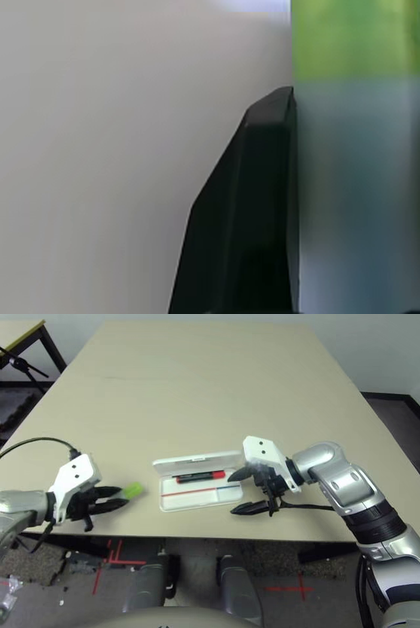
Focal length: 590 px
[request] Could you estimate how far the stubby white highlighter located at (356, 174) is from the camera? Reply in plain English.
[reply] Somewhere near 103 mm.
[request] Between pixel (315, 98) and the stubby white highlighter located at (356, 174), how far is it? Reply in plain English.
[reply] 16 mm
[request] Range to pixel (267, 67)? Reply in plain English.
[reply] It's roughly 174 mm from the lens.
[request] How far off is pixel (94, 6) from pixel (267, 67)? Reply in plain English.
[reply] It's about 59 mm.
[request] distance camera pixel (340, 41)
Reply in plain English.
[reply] 104 mm, roughly.
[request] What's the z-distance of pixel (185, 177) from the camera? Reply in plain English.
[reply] 173 mm.
